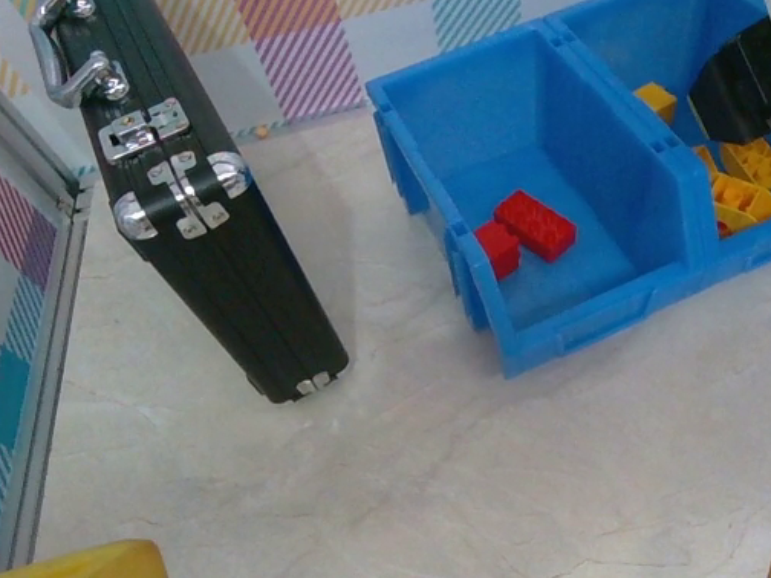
1. If the black case at 188,205 were pushed to the red lego at 546,234, would it move closer to the viewer or farther from the viewer?
Farther
2. Given that the black case at 188,205 won't move, must the red lego at 546,234 go left or right to reach it?
Left
